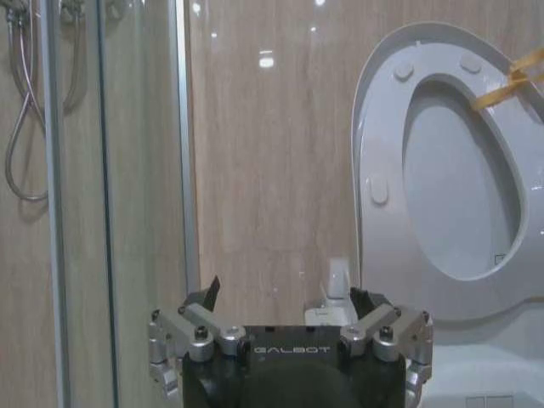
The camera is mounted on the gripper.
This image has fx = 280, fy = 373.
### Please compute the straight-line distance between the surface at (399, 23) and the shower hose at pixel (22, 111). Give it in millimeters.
Going straight from the surface at (399, 23) to the shower hose at pixel (22, 111) covers 1146 mm.

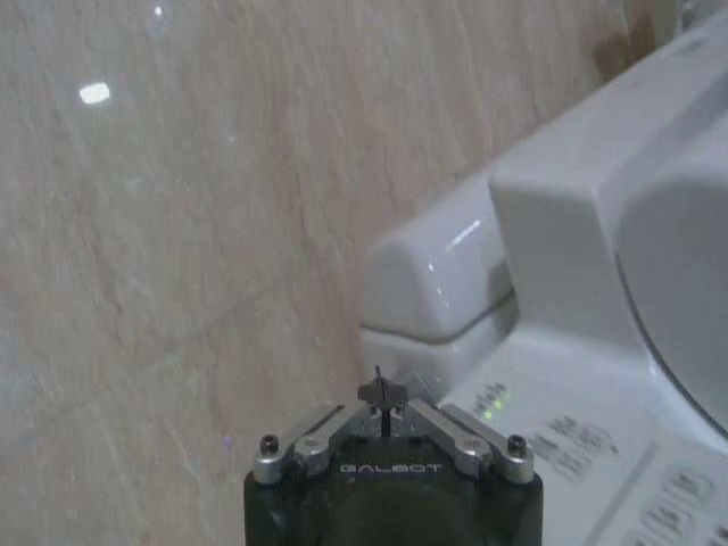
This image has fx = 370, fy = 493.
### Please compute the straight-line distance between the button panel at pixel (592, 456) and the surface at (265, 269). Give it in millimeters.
Going straight from the button panel at pixel (592, 456) to the surface at (265, 269) covers 309 mm.

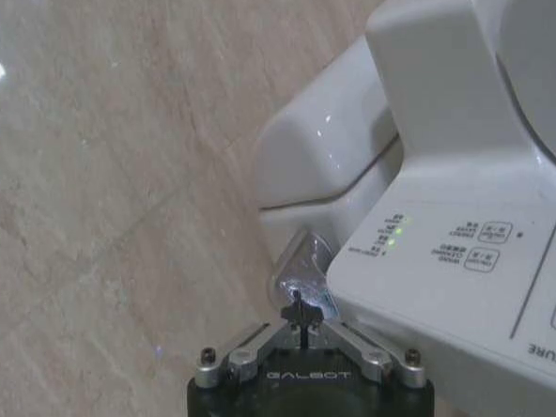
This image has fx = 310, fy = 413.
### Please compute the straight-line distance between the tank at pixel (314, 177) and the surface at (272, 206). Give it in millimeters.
Going straight from the tank at pixel (314, 177) to the surface at (272, 206) covers 85 mm.

